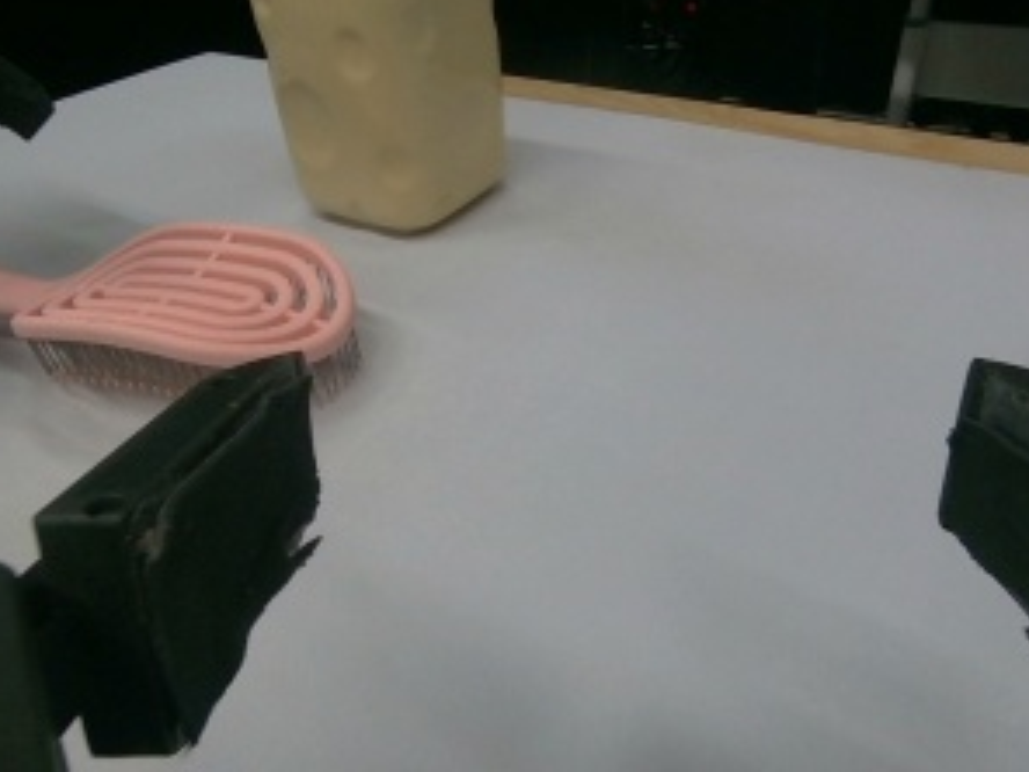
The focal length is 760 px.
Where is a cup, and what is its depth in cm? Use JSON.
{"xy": [370, 8], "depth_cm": 28.5}
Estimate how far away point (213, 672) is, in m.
0.068
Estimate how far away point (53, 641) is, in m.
0.060
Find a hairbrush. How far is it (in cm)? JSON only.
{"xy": [206, 297], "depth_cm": 25.3}
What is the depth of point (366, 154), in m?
0.321
